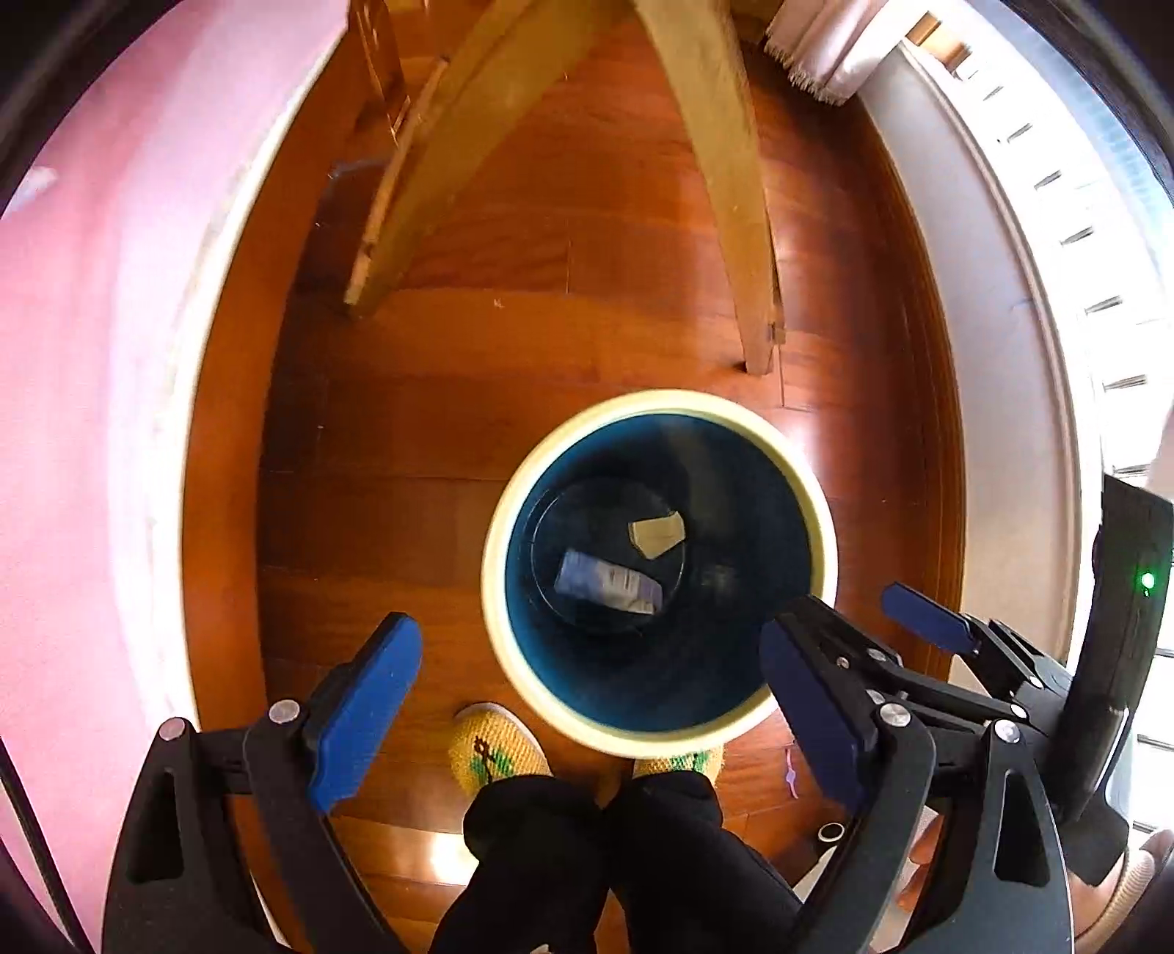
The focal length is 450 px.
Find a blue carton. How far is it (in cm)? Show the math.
Location: (607, 582)
Opposite edges: (559, 569), (663, 603)
Size in pixels = √((663 − 559)² + (603 − 569)²) = 109 px
True size ≈ 12.7 cm
Distance from the camera = focal length × true size / size in pixels = 450 × 12.7 / 109 = 52.4 cm
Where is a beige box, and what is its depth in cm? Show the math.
Location: (657, 533)
Opposite edges: (633, 543), (684, 529)
Size in pixels = √((684 − 633)² + (543 − 529)²) = 53 px
True size ≈ 6.1 cm
Distance from the camera = focal length × true size / size in pixels = 450 × 6.1 / 53 = 51.8 cm
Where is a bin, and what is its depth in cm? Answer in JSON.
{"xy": [500, 646], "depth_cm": 24.7}
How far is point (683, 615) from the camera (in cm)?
47.9
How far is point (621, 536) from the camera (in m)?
0.510
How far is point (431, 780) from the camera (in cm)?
47.1
